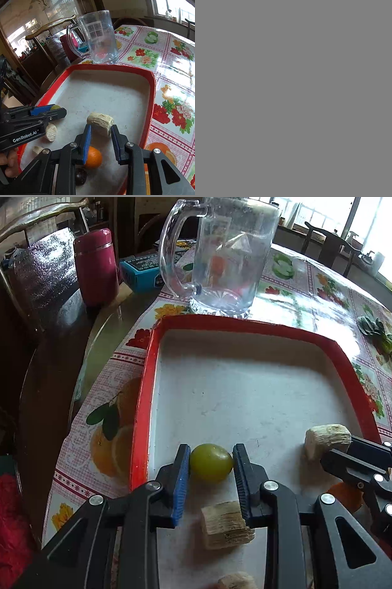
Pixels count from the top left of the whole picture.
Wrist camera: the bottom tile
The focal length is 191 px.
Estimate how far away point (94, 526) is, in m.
0.050
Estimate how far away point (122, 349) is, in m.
0.172
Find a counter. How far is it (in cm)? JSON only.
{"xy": [313, 290], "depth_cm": 28.9}
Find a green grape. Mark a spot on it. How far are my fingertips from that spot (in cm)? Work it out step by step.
Where the fingertips would meet: pixel (210, 450), depth ~ 13.1 cm
Green grape: pixel (211, 462), depth ~ 10.9 cm
Ahead = object depth - fingertip depth = 10.9 - 13.1 = -2.2 cm
Right of the fingertips ~ 0.0 cm
Down from the fingertips ~ 0.2 cm
Straight-line distance = sqrt(ahead**2 + right**2 + down**2) = sqrt((-2.2)**2 + 0.0**2 + 0.2**2) = 2.2 cm
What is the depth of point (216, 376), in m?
0.166
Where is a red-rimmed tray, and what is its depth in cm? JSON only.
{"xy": [141, 414], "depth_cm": 11.3}
